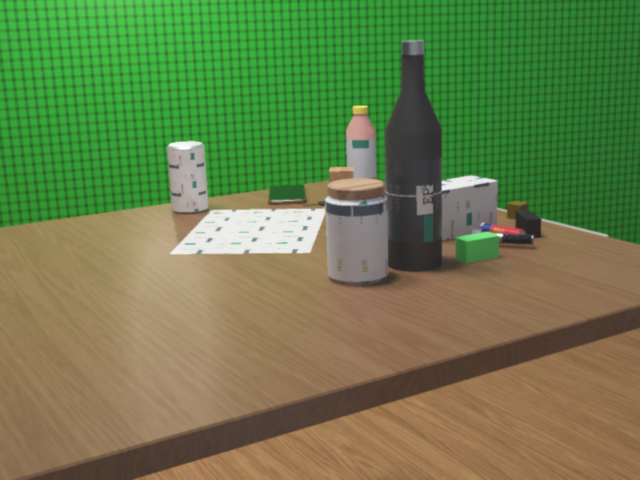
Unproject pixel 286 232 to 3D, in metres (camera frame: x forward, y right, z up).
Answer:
(1.415, -0.054, 0.012)

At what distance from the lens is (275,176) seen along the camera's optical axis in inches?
151.62

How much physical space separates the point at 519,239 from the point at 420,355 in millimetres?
437

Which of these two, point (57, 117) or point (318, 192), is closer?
point (318, 192)

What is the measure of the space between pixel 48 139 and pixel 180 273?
2.559 meters

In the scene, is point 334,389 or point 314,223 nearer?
point 334,389

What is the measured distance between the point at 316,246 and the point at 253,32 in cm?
252.9

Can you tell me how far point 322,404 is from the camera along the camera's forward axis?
32.03 inches

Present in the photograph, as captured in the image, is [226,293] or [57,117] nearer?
[226,293]

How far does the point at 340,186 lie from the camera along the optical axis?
1116 mm

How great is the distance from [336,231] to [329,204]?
3.6 cm

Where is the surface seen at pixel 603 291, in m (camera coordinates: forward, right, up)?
(1.072, 0.345, -0.063)

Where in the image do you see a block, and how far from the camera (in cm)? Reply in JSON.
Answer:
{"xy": [528, 222], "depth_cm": 132.1}

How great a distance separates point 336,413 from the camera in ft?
2.703

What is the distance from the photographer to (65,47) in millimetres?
3495

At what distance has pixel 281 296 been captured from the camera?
109.6 cm

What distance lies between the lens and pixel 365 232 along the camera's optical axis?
3.638 ft

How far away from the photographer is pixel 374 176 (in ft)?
5.840
